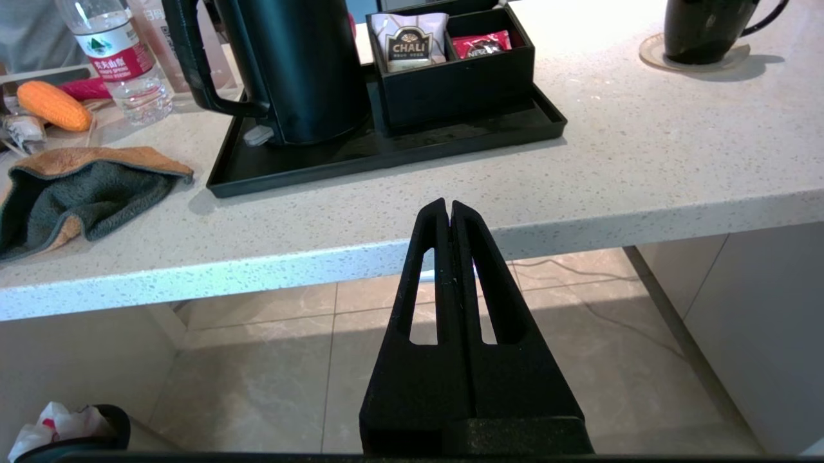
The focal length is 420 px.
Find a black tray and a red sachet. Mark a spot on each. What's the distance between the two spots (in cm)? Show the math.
Black tray: at (261, 168), depth: about 45.2 cm
Red sachet: at (493, 45), depth: about 49.1 cm
Difference in the image plane: about 30.0 cm
Depth difference = 49.1 - 45.2 = 3.9 cm
Straight-line distance = sqrt(difference in the image plane^2 + depth difference^2) = sqrt(30.0^2 + 3.9^2) = 30.3 cm
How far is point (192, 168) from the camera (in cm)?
47.2
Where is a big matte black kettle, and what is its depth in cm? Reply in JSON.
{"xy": [290, 34], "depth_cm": 40.1}
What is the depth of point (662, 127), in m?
0.42
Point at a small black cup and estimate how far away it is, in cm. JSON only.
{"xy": [705, 23], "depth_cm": 47.1}
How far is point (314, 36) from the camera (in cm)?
41.2
